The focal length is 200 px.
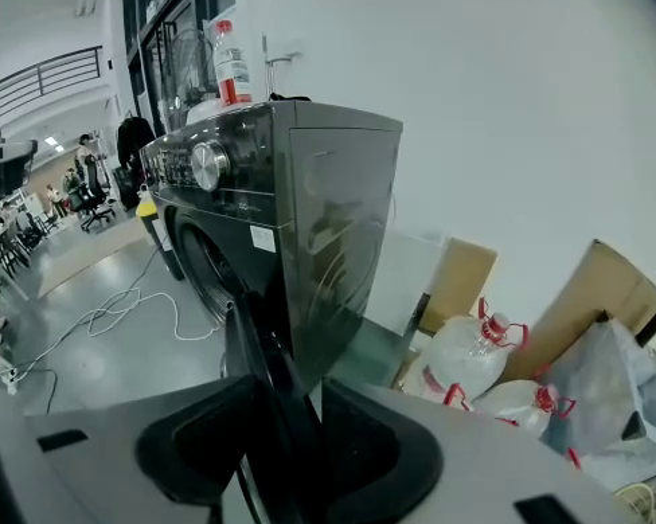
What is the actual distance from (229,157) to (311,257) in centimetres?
18.2

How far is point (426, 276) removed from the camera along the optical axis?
718 mm

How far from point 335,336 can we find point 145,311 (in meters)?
1.14

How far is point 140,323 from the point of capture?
81.9 centimetres

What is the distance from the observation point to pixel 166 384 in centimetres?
60.6

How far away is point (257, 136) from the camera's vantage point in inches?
7.21

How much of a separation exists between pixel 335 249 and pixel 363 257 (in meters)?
0.20

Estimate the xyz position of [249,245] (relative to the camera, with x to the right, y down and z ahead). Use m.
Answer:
(-0.111, -0.025, 0.275)

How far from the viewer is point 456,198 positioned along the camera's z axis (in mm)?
729

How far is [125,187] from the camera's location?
2353 millimetres

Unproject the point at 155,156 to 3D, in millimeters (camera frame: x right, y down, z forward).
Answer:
(-361, -243, 320)

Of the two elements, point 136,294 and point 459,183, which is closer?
point 459,183

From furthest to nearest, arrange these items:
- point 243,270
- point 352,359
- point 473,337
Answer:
1. point 352,359
2. point 473,337
3. point 243,270

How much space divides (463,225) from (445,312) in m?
0.40

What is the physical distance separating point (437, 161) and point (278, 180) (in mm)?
739

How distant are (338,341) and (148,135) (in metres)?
3.65

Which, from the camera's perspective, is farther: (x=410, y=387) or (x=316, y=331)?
(x=410, y=387)

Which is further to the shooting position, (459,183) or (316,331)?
(459,183)

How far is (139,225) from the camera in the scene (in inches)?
75.93

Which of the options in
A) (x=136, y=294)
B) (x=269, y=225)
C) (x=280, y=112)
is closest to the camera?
(x=280, y=112)

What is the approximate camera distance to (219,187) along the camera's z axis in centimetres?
24.5

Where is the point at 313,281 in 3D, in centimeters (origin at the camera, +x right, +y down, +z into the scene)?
(-2.4, 3.4, 35.3)

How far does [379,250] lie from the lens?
72.5 centimetres
